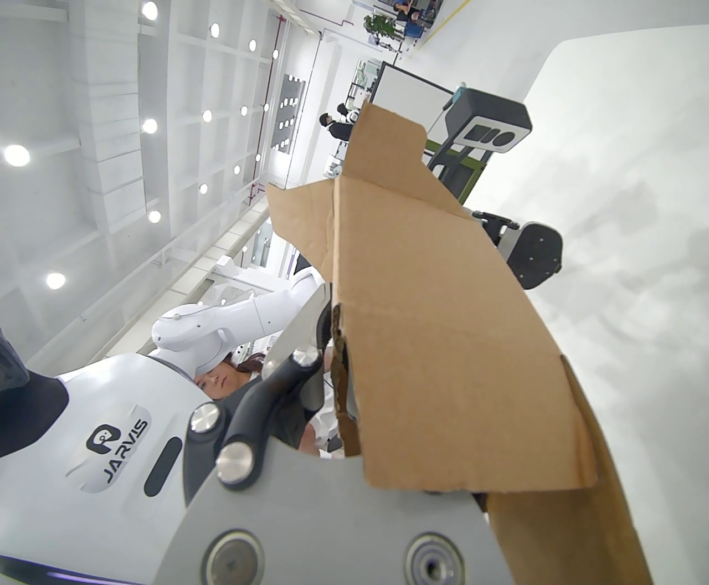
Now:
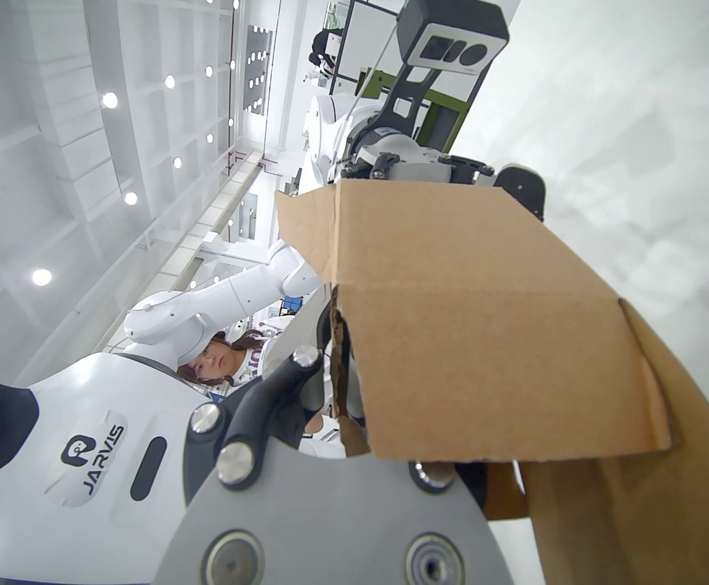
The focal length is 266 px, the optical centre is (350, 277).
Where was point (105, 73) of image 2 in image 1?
[149, 101]
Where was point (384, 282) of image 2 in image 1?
moved
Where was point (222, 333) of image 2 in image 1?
[230, 354]
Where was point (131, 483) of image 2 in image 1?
[146, 478]
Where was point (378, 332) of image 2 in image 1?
moved
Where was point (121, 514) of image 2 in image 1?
[132, 508]
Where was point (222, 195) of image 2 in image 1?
[240, 222]
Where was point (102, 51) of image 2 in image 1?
[150, 82]
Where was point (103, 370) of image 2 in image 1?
[131, 368]
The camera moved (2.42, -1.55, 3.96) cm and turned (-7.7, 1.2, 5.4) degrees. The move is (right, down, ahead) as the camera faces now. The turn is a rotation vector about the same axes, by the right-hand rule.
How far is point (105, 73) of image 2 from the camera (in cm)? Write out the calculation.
In image 1: (149, 101)
Lens distortion: too large to triangulate
Depth by eye ~ 349.1 cm
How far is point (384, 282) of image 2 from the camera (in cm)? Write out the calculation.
In image 1: it moved, so can't triangulate
Depth by eye ~ 6.8 cm
